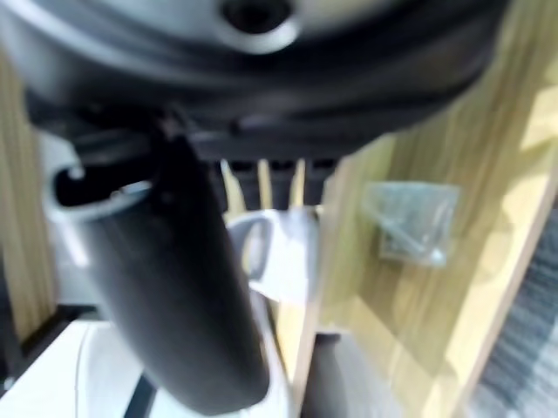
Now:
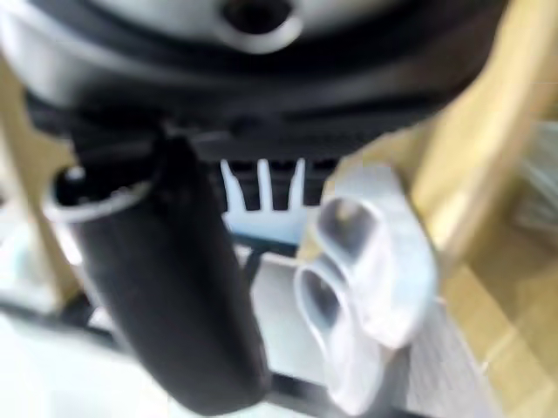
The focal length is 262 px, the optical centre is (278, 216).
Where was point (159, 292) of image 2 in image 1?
on the gripper
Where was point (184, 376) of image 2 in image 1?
on the gripper
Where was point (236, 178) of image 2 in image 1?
on the gripper
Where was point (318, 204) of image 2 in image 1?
on the gripper
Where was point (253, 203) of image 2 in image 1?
on the gripper
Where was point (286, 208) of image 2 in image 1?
on the gripper
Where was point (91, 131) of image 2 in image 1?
on the gripper
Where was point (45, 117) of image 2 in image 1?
on the gripper
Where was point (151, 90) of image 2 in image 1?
on the gripper
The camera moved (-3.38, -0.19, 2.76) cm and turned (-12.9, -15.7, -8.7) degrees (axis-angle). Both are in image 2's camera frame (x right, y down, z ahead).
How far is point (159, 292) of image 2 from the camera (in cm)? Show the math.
Match in image 1: it moves with the camera, so can't triangulate
Depth by eye ~ 5.7 cm
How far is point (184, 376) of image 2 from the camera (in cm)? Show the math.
Match in image 1: it moves with the camera, so can't triangulate
Depth by eye ~ 6.9 cm
